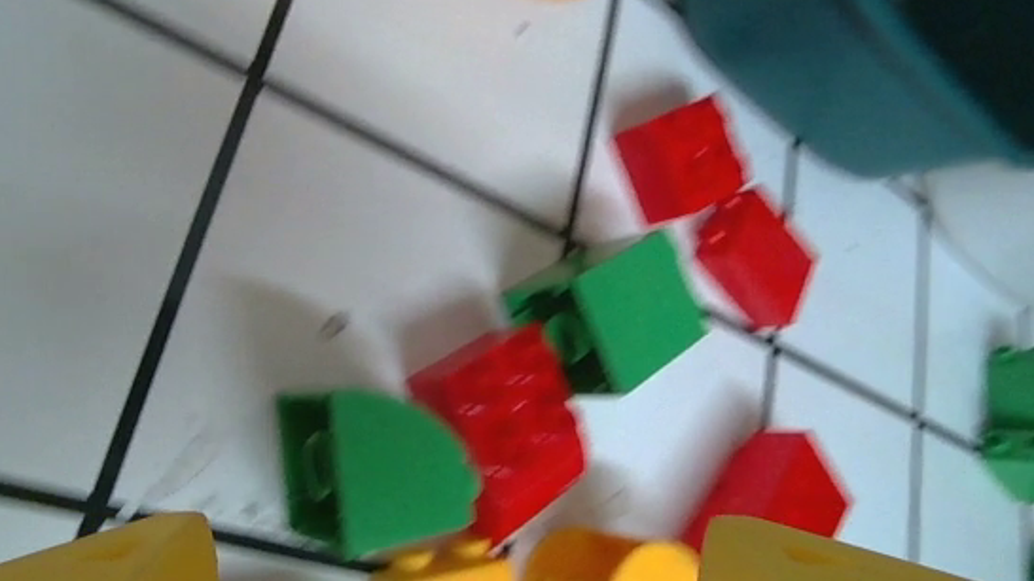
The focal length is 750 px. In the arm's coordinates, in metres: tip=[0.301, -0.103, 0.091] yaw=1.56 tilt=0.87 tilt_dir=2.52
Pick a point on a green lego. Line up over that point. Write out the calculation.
Green lego: pixel (381, 477)
Where the gripper would land: (241, 504)
Offset right in the image ≈ 0.017 m
Offset up in the image ≈ 0.006 m
Image right, in the arm's axes = (cos(yaw), sin(yaw)) = (cos(1.56), sin(1.56)) = (0.011, 1.000)
Image up, in the arm's axes = (-sin(yaw), cos(yaw)) = (-1.000, 0.011)
Move = offset right × image right + offset up × image up = 0.017 × (0.011, 1.000) + 0.006 × (-1.000, 0.011) = (-0.006, 0.017) m
Goal = tip + move = (0.301, -0.103) + (-0.006, 0.017) = (0.295, -0.086) m
Length of the move = √((-0.006)² + 0.017²) = 0.018 m
Lined up already (within 0.02 m)? 0.018 < 0.02, so yes
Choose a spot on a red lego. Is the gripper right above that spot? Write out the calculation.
Red lego: pixel (680, 159)
Where the gripper would land: (241, 504)
Offset right in the image ≈ 0.121 m
Offset up in the image ≈ 0.097 m
Image right, in the arm's axes = (cos(yaw), sin(yaw)) = (cos(1.56), sin(1.56)) = (0.011, 1.000)
Image up, in the arm's axes = (-sin(yaw), cos(yaw)) = (-1.000, 0.011)
Move = offset right × image right + offset up × image up = 0.121 × (0.011, 1.000) + 0.097 × (-1.000, 0.011) = (-0.096, 0.122) m
Goal = tip + move = (0.301, -0.103) + (-0.096, 0.122) = (0.205, 0.019) m
Length of the move = √((-0.096)² + 0.122²) = 0.155 m
Lined up (within 0.02 m)? 0.155 ≥ 0.02, so no
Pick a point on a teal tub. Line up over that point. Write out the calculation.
Teal tub: pixel (887, 19)
Where the gripper would land: (241, 504)
Offset right in the image ≈ 0.153 m
Offset up in the image ≈ 0.131 m
Image right, in the arm's axes = (cos(yaw), sin(yaw)) = (cos(1.56), sin(1.56)) = (0.011, 1.000)
Image up, in the arm's axes = (-sin(yaw), cos(yaw)) = (-1.000, 0.011)
Move = offset right × image right + offset up × image up = 0.153 × (0.011, 1.000) + 0.131 × (-1.000, 0.011) = (-0.129, 0.154) m
Goal = tip + move = (0.301, -0.103) + (-0.129, 0.154) = (0.172, 0.051) m
Length of the move = √((-0.129)² + 0.154²) = 0.201 m
Lined up already (within 0.02 m)? 0.201 ≥ 0.02, so no
